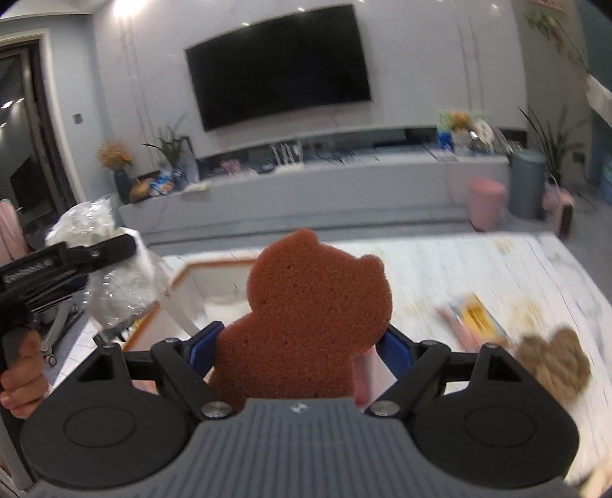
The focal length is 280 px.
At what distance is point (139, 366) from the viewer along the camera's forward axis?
0.078 meters

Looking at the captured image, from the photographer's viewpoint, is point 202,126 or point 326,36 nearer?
point 326,36

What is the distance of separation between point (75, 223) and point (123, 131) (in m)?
2.573

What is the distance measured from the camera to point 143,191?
6.660ft

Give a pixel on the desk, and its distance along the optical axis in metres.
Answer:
[478, 268], 0.501 metres

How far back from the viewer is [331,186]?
1761 mm

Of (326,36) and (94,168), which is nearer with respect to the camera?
(326,36)

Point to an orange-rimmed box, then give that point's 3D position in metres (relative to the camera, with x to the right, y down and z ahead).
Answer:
(214, 284), at (-0.164, 0.046, 0.520)

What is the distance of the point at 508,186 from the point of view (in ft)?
4.861

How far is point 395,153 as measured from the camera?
5.821ft

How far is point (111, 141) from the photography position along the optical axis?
2.073m

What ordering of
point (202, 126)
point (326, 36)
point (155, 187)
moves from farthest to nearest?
point (155, 187), point (202, 126), point (326, 36)

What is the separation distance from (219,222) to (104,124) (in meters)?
1.563

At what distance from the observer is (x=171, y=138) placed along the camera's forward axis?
194.6 centimetres

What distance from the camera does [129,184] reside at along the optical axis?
6.955 feet

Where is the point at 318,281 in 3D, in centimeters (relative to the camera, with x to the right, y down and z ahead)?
(0.6, 0.8, 10.6)

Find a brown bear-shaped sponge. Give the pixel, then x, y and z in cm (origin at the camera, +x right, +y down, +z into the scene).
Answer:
(310,314), at (0.3, 2.0, 10.3)

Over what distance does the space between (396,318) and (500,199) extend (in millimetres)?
1271

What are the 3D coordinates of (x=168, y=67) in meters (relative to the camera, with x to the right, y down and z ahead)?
(-1.033, -1.471, 1.670)

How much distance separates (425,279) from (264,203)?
1531mm
